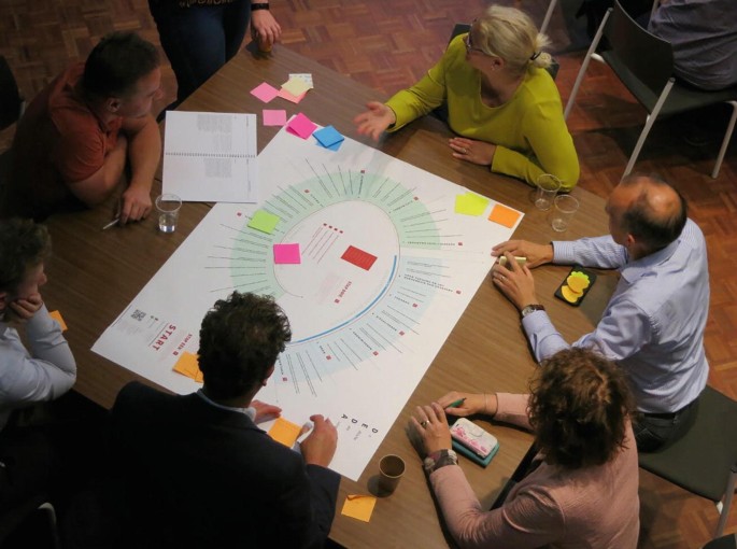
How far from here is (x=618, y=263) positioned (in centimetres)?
282

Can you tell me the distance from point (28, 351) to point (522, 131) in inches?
75.5

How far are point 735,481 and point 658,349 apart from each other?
58 centimetres

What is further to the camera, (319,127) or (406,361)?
(319,127)

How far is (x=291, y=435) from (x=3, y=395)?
2.65 ft

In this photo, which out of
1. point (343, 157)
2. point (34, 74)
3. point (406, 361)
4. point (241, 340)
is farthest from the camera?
point (34, 74)

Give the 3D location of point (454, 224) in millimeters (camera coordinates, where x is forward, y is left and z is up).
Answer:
(2900, -313, 182)

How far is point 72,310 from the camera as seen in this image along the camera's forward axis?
2533 mm

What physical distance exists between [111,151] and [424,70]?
243 centimetres

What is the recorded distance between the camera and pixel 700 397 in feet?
9.52

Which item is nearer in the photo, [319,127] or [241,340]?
[241,340]

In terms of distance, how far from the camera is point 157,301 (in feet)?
8.44

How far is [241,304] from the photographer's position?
6.59ft

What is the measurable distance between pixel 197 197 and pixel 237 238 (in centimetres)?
24

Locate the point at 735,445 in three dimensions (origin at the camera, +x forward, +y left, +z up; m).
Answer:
(2.77, -1.27, -0.59)

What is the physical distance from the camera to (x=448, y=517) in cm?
218

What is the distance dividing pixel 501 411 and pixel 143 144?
1593 millimetres

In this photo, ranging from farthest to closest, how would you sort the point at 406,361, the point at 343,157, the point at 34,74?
the point at 34,74 → the point at 343,157 → the point at 406,361

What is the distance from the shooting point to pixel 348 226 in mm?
2836

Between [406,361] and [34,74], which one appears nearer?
[406,361]

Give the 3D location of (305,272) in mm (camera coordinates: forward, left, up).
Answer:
(2693, 214, 5)

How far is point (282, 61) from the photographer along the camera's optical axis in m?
3.38

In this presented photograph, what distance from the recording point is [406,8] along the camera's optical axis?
515 centimetres
